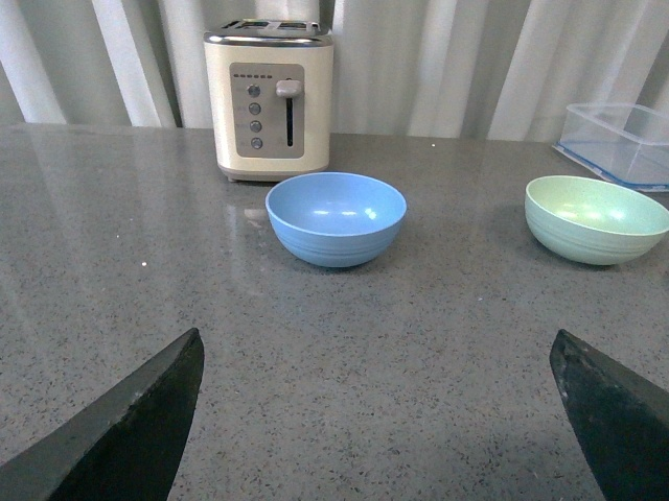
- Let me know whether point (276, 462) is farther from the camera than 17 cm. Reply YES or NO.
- YES.
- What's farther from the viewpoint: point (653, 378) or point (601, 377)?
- Point (653, 378).
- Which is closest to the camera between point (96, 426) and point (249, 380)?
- Point (96, 426).
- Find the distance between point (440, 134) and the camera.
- 78.2 cm.
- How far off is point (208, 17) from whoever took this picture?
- 66.9 cm.
